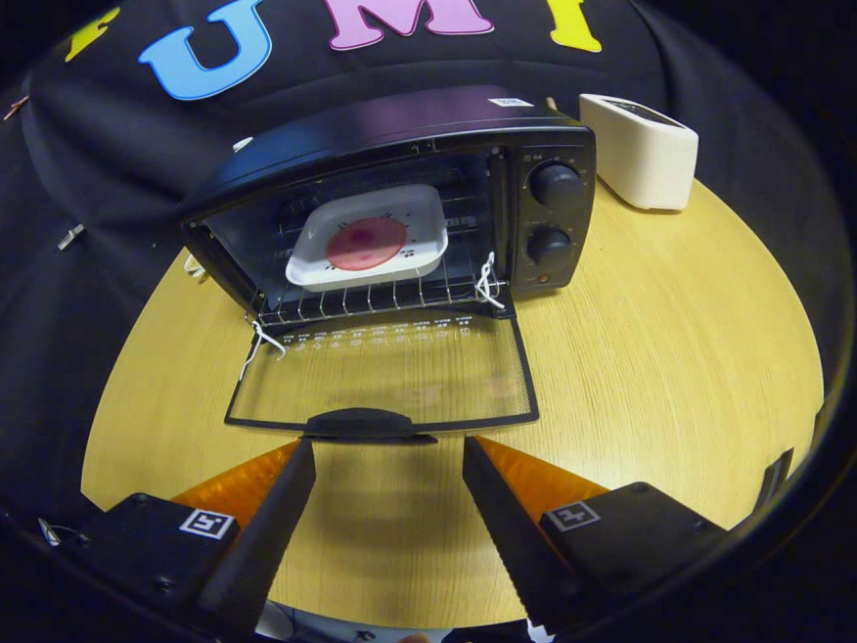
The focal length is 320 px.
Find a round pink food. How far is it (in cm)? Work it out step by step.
Pixel: (365, 243)
Opposite edges: (327, 259), (406, 227)
Span in the image = sqrt((406 - 327)^2 + (259 - 227)^2) = 85 px
Physical span: about 8.5 cm
Depth = focal length * physical span / span in the image = 320 * 8.5 / 85 = 32.0 cm
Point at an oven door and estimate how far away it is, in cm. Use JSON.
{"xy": [385, 376], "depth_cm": 29.2}
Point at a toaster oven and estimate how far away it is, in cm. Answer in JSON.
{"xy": [381, 128], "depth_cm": 20.4}
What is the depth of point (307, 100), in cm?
54.1
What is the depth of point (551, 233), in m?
0.22
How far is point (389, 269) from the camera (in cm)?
26.6
